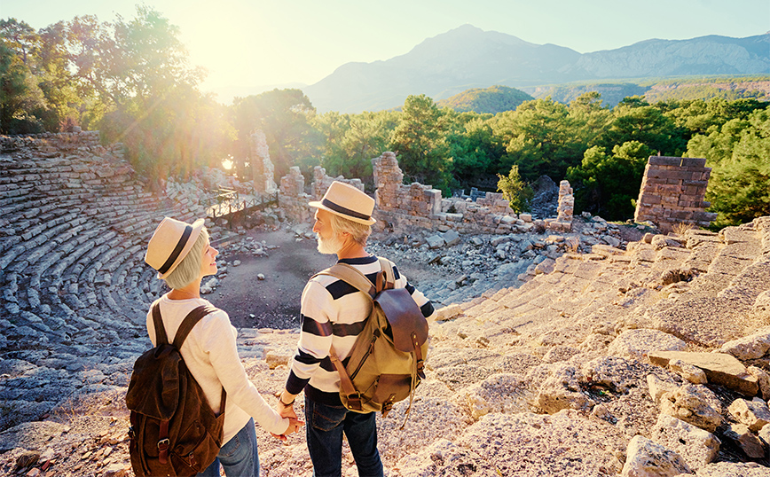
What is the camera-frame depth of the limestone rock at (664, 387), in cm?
264.3
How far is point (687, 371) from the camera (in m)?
2.701
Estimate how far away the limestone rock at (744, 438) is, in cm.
215.6
